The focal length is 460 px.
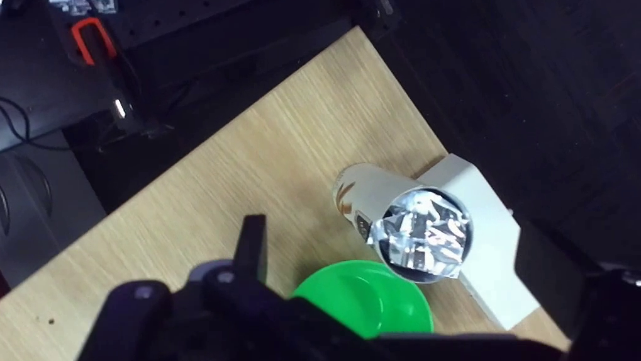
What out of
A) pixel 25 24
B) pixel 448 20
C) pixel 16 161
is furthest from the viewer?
pixel 448 20

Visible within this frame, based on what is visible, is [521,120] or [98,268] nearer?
[98,268]

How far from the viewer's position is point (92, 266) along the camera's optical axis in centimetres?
48.7

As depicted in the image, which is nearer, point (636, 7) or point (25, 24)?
point (25, 24)

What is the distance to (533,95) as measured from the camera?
1540 mm

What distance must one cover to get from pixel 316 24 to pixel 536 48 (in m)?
1.30

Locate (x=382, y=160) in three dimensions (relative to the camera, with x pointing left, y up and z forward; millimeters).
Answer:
(-69, 22, 523)

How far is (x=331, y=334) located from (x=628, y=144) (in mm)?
1876

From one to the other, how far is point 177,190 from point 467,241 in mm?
302

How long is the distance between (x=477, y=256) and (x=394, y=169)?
12.8 centimetres

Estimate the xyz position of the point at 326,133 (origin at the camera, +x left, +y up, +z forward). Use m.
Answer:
(-0.006, 0.051, 0.507)

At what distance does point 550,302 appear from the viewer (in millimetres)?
141

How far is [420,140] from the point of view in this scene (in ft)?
1.72

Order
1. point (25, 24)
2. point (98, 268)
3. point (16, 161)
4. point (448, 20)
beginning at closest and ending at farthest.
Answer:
point (25, 24)
point (98, 268)
point (16, 161)
point (448, 20)

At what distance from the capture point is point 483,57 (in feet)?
4.91

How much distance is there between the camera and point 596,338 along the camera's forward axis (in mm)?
88

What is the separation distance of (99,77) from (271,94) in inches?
6.60

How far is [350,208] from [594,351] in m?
0.33

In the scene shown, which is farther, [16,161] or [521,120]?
[521,120]

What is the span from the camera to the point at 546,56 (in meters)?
1.53

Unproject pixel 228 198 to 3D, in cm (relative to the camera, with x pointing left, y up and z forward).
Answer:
(10.1, -1.9, 50.0)

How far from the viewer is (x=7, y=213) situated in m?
0.70

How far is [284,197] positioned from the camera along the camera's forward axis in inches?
20.07
